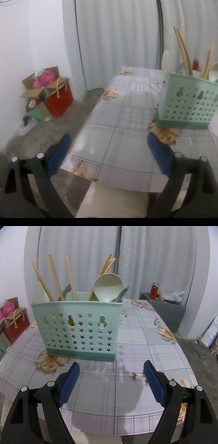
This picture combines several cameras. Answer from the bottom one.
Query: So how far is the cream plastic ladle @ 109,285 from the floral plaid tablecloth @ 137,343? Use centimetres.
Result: 19.3
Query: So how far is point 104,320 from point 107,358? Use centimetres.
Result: 10.6
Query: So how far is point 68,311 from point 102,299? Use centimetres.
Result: 7.3
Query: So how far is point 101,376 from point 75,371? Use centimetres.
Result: 12.5
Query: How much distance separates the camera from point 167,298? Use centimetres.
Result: 106.8
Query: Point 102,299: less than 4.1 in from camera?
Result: No
